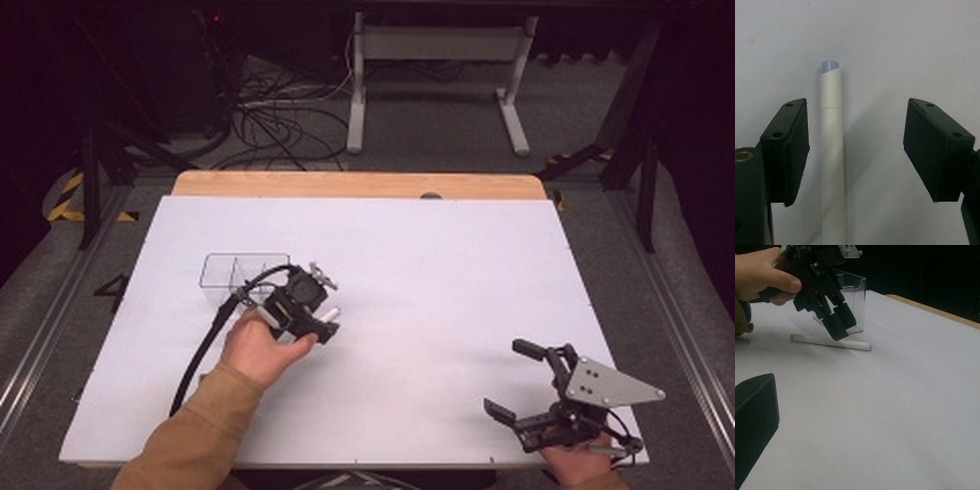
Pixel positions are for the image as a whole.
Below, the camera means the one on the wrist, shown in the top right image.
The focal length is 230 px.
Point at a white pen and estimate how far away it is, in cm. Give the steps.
Position in the image: (832, 158)
Edges: (822, 157), (844, 156)
Apparent size = sqrt((844 - 822)^2 + (157 - 156)^2) = 22 px
Physical size ≈ 1.2 cm
Depth = focal length * physical size / apparent size = 230 * 1.2 / 22 = 12.5 cm
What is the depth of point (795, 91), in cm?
14.4
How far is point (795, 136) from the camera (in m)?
0.083
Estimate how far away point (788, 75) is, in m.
0.146
